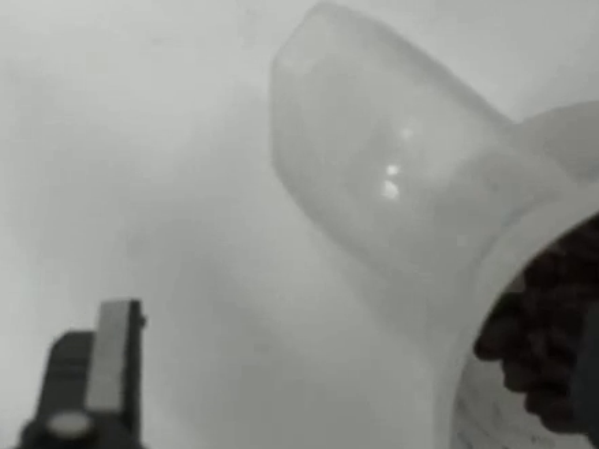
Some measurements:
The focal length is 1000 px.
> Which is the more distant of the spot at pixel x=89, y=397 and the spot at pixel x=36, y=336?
the spot at pixel x=36, y=336
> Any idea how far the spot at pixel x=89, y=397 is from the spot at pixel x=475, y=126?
11.7cm
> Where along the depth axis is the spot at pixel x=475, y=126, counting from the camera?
21.5cm
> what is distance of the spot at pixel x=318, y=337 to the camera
23.6cm
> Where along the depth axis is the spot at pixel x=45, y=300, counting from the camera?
23.9cm
